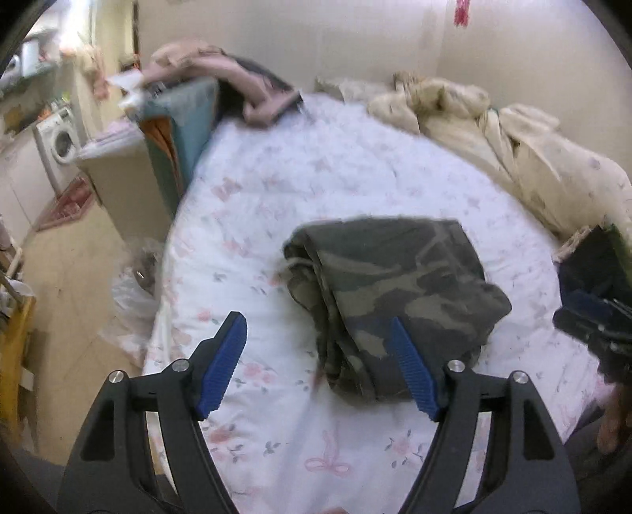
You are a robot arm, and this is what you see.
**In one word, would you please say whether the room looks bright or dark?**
Bright

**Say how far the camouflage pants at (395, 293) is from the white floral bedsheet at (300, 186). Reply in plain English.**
They're about 34.3 cm apart.

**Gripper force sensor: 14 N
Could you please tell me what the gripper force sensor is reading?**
The gripper force sensor is reading 14 N.

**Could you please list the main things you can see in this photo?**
Bed, floral sheet, camouflage garment, bedding, washing machine, grippers

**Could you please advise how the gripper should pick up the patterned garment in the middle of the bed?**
Pinch a loose fold of the fabric gently and lift it slowly so that the sheet beneath isn't dragged along.

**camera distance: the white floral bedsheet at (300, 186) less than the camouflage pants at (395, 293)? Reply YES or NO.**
NO

